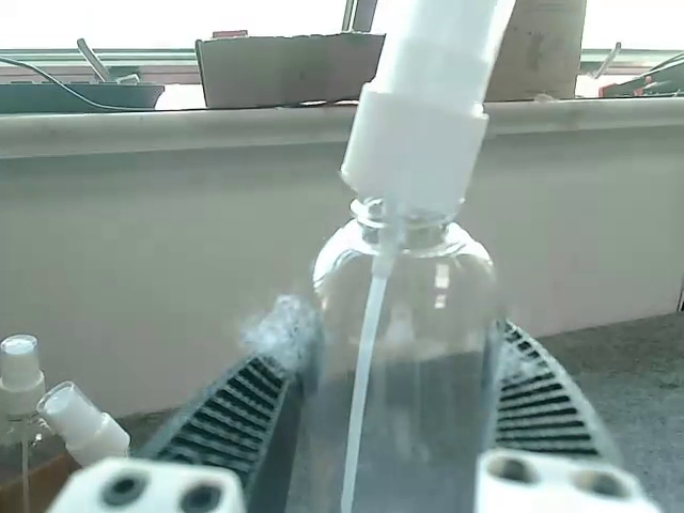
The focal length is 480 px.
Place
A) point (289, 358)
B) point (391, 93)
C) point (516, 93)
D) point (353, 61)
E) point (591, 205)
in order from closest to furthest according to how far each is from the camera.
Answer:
point (391, 93) → point (289, 358) → point (353, 61) → point (516, 93) → point (591, 205)

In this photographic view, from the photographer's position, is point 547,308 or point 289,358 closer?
point 289,358

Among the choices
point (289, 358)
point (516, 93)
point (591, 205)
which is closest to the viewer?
point (289, 358)

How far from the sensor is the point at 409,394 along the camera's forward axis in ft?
0.293

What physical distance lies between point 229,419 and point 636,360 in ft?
1.769

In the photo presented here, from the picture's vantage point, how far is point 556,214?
534 mm

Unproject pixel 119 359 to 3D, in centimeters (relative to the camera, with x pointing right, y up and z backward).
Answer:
(-19.9, -9.3, -43.5)

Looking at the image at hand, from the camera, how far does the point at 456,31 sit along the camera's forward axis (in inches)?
3.15

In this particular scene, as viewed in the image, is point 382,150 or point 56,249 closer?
point 382,150

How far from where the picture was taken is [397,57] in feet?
0.267

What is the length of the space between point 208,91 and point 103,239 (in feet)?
0.500

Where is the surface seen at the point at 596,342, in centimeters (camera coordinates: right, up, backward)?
(29.0, -9.9, -55.1)

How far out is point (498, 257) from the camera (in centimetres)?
52.7

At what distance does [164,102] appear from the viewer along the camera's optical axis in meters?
0.390

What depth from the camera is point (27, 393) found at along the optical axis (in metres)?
0.268

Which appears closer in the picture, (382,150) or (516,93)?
(382,150)

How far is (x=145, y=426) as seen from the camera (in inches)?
17.39

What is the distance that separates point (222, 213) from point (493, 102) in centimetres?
29.0

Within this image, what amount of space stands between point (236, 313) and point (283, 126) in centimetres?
18.0

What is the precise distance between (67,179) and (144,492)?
14.82 inches

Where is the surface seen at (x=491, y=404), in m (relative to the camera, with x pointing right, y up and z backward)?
(0.030, -0.029, -0.096)

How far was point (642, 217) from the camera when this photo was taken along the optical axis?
0.570 metres

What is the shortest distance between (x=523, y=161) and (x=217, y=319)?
1.137ft
